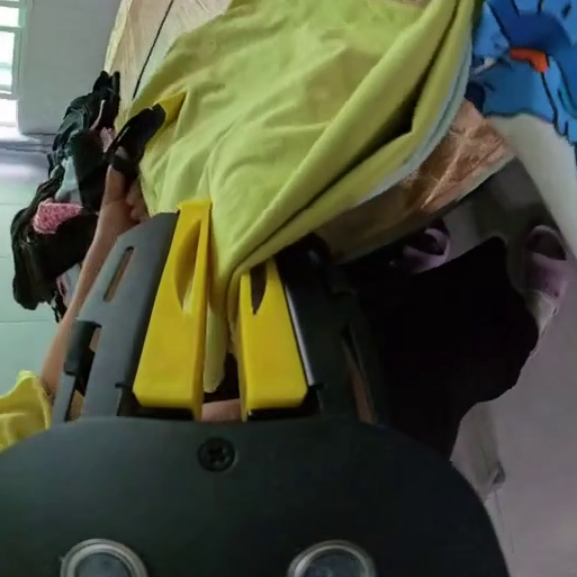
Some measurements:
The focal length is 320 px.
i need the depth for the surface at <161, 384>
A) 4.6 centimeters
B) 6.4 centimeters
B) 6.4 centimeters
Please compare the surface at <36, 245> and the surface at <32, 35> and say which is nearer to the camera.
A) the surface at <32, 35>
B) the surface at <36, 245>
B) the surface at <36, 245>
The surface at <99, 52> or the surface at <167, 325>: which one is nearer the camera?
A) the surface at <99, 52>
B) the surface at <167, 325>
B) the surface at <167, 325>
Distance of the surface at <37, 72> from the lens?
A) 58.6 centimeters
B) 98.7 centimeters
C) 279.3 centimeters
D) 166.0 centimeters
D) 166.0 centimeters
